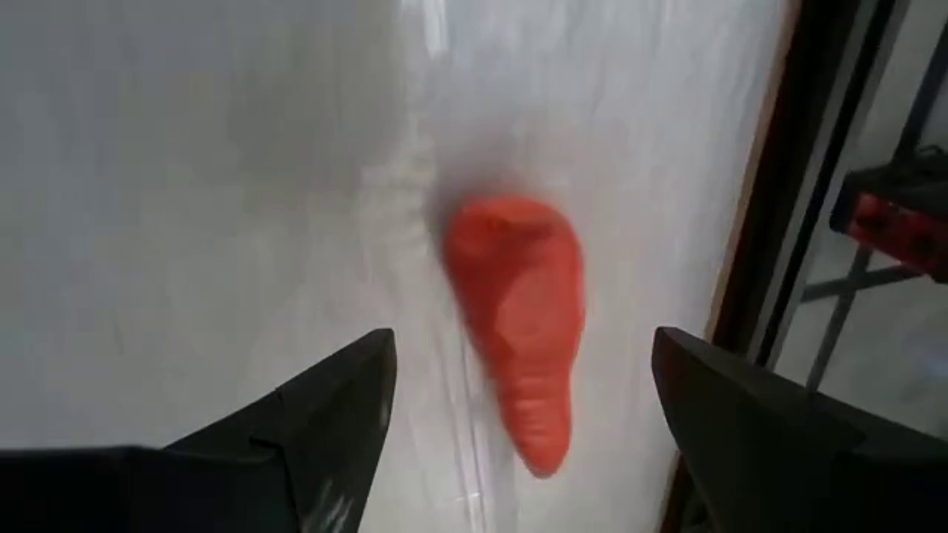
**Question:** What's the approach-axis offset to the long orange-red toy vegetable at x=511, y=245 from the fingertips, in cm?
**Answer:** around 2.9 centimeters

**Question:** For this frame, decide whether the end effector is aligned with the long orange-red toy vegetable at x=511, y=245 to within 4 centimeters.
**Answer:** yes

